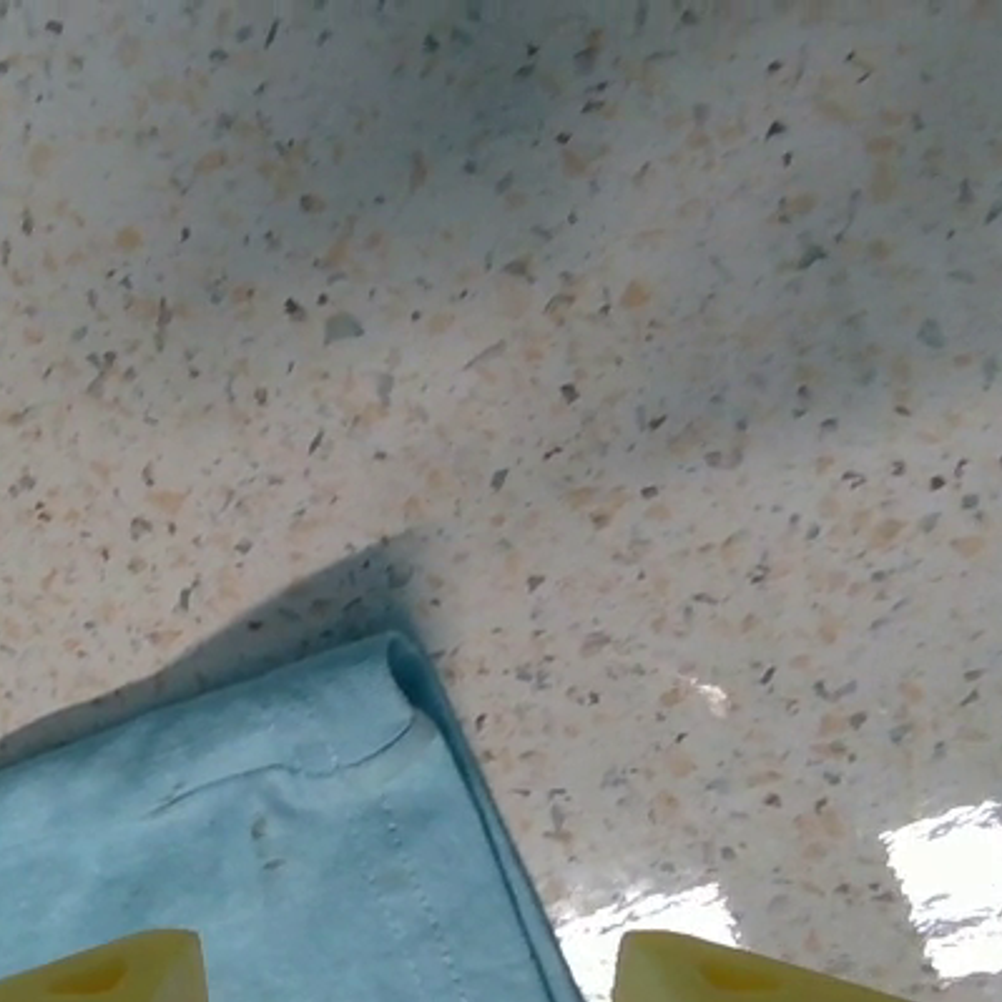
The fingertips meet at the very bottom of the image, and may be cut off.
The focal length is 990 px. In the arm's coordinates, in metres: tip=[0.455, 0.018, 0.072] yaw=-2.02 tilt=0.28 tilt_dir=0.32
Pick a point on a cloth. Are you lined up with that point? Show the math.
Cloth: pixel (302, 817)
Going straight down, the gripper lands at: (480, 744)
Offset right in the image ≈ -0.028 m
Offset up in the image ≈ -0.013 m
Image right, in the arm's axes = (cos(yaw), sin(yaw)) = (cos(-2.02), sin(-2.02)) = (-0.434, -0.901)
Image up, in the arm's axes = (-sin(yaw), cos(yaw)) = (0.901, -0.434)
Move = offset right · image right + offset up · image up = -0.028 · (-0.434, -0.901) + (-0.013) · (0.901, -0.434) = (0.000, 0.031) m
Target = tip + move = (0.455, 0.018) + (0.000, 0.031) = (0.455, 0.049) m
Length of the move = √(0.000² + 0.031²) = 0.031 m
Lined up (within 0.02 m)? 0.031 ≥ 0.02, so no
